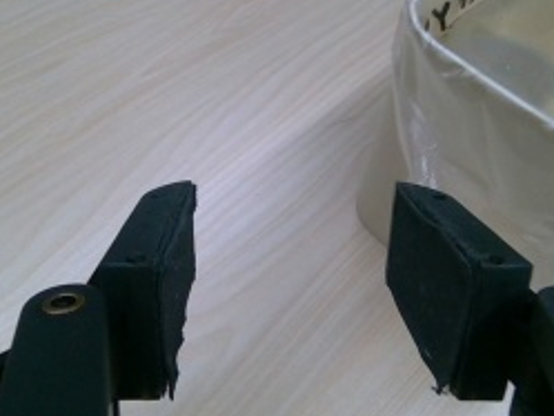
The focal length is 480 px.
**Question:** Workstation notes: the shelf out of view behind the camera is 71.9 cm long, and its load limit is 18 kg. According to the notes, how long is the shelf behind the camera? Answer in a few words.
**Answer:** 71.9 cm

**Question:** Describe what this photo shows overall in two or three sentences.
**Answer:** Two dark gripper jaws reach in from the bottom, open and with nothing held between them. Behind the right jaw is a pale round container with clear plastic around it, partly cut off by the edge of the photo. Everything is above a light, wood-look surface.

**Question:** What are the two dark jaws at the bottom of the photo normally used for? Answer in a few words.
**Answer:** Gripping and holding objects

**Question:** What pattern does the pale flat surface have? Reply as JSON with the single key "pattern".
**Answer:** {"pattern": "wood grain"}

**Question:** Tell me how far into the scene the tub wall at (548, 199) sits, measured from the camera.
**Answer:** 0.171 m

